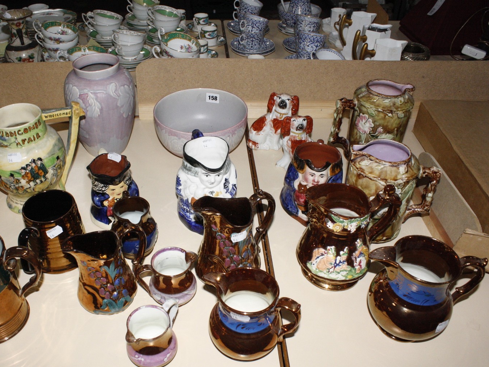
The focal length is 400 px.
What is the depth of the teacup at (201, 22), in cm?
235.9
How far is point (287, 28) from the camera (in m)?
2.447
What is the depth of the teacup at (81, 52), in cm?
170.3
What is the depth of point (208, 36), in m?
2.277
